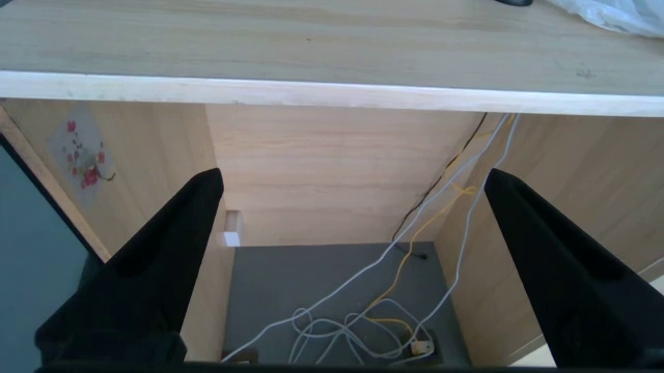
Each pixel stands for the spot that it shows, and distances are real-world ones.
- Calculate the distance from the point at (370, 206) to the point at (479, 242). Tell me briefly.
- It comes to 356 mm.
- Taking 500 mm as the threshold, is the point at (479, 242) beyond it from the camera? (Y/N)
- Y
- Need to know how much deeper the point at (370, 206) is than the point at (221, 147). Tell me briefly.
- Looks like 256 mm.
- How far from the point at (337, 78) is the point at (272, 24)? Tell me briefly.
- Looks like 107 mm.
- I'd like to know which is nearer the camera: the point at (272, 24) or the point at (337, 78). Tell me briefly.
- Going with the point at (337, 78).
